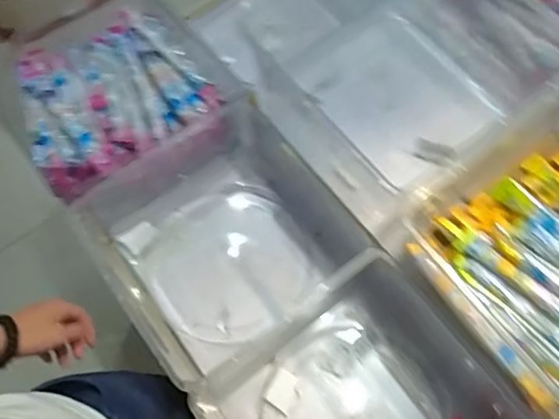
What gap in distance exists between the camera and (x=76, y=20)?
1.785 m

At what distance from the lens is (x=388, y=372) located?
743 mm

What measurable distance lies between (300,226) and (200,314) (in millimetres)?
204

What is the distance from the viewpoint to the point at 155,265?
2.694 ft

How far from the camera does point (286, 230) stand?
83.6cm

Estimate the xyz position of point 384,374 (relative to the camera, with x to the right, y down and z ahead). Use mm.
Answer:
(147, 230, 743)

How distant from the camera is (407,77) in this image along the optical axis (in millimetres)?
769

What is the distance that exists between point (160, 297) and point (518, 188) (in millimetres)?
508

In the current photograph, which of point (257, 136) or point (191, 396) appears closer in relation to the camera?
point (191, 396)

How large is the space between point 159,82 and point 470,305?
1.814 ft

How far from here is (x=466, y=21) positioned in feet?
2.574

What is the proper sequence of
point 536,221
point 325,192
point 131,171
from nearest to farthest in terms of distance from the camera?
point 536,221 → point 131,171 → point 325,192

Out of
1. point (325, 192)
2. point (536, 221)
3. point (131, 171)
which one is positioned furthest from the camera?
point (325, 192)

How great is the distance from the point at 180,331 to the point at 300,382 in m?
0.188

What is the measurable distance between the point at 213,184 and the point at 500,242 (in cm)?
46.4

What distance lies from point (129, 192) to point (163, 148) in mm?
134

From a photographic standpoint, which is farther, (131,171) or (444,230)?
(131,171)

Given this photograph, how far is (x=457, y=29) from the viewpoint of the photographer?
2.599 ft

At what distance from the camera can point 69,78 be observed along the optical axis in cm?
81.7

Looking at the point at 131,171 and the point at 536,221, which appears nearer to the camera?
the point at 536,221

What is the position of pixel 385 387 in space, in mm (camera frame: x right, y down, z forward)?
(147, 246, 737)

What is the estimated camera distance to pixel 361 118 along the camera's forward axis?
0.784 meters

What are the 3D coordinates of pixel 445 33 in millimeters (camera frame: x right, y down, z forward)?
(250, -265, 801)
